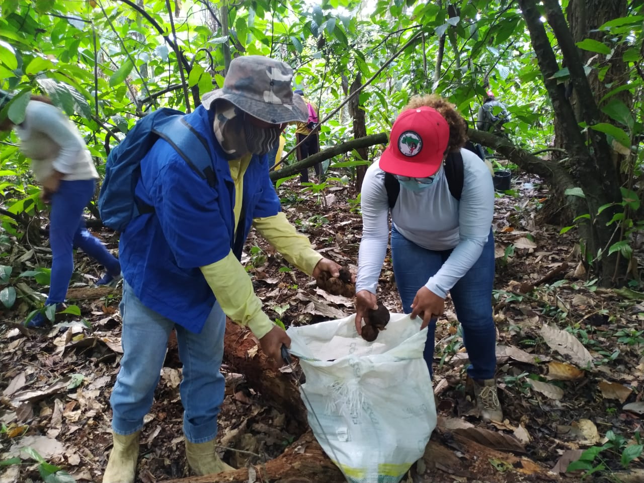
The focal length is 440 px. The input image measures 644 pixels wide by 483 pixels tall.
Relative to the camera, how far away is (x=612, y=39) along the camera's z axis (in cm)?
275

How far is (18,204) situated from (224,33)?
210 centimetres

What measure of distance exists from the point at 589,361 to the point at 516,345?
398 millimetres

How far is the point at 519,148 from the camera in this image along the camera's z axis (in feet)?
12.5

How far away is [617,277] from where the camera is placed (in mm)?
3100

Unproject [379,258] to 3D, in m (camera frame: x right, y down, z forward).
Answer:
(0.27, 0.08, 2.08)

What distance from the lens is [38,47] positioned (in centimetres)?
289

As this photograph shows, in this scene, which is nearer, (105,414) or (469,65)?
(105,414)

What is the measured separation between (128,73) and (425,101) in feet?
6.86

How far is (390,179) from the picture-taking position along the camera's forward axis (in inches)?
76.4

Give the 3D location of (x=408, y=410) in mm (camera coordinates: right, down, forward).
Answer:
(333, 652, 1720)

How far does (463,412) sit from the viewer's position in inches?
89.8

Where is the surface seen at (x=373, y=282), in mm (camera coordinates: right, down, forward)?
(234, 186, 2043)

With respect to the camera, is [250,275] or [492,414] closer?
[492,414]

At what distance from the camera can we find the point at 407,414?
1.72m

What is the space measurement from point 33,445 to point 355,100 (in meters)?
4.40

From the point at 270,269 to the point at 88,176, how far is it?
1.66 m

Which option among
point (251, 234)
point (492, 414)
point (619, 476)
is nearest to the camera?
point (619, 476)

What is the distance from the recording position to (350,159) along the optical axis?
248 inches

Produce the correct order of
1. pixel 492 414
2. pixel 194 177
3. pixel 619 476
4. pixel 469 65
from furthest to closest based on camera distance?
1. pixel 469 65
2. pixel 492 414
3. pixel 619 476
4. pixel 194 177

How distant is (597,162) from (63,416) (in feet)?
11.9

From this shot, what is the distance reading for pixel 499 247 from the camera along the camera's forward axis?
389 cm

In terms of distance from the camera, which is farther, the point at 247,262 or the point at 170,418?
the point at 247,262
